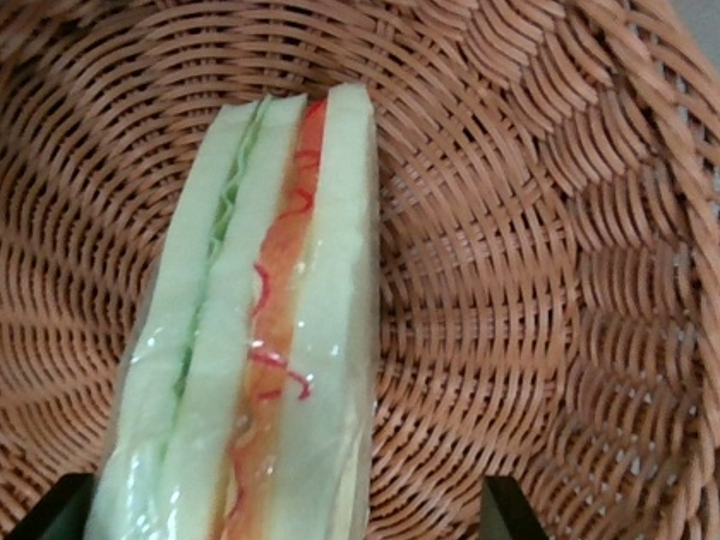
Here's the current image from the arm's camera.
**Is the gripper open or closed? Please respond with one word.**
Open

**Could you tell me how far apart the spot at pixel x=489, y=338 and the spot at pixel x=40, y=508 really are? No need to be exact. Use a full sentence.**
A string stretched from the spot at pixel x=489, y=338 to the spot at pixel x=40, y=508 would measure 14 centimetres.

**From the camera's point of view, is the spot at pixel x=424, y=235 or the spot at pixel x=251, y=415 farther away? Use a full sentence.**
Between the spot at pixel x=424, y=235 and the spot at pixel x=251, y=415, the one that lies farther from the camera is the spot at pixel x=424, y=235.

**Say the depth of the sandwich at x=246, y=429. No need to be exact. Use a full sentence.**
The range from the camera to the sandwich at x=246, y=429 is 13 centimetres.

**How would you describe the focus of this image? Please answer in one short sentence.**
The image is slightly soft and lacks fine detail.

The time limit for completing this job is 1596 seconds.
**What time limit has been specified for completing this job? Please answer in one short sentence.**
The specified time limit is 1596 seconds.

**what is distance between the sandwich at x=246, y=429 and the spot at pixel x=515, y=52
No need to be exact. Use a full sentence.**
distance from the sandwich at x=246, y=429 to the spot at pixel x=515, y=52 is roughly 12 centimetres

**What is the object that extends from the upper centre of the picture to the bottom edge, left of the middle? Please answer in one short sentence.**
It is a wrapped sandwich made with white bread.

